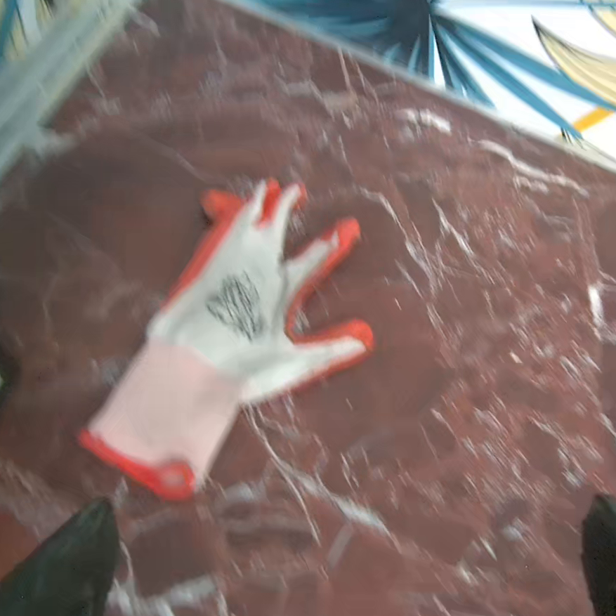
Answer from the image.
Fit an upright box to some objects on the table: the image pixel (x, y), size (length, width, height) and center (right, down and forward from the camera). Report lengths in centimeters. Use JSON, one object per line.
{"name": "white and red glove", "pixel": [223, 341], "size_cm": [18.8, 13.6, 3.4], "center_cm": [-3.1, 1.4, 31.2]}

